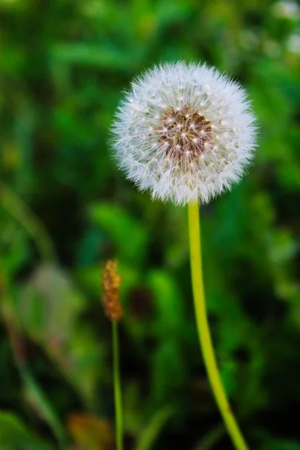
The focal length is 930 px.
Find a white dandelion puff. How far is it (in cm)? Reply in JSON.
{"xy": [184, 132], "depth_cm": 29.0}
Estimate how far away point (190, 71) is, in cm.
30.1
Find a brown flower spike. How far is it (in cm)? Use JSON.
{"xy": [112, 291], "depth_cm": 30.0}
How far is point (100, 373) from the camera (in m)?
0.447
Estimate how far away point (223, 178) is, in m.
0.288
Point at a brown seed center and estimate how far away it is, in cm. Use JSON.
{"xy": [184, 133], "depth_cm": 28.9}
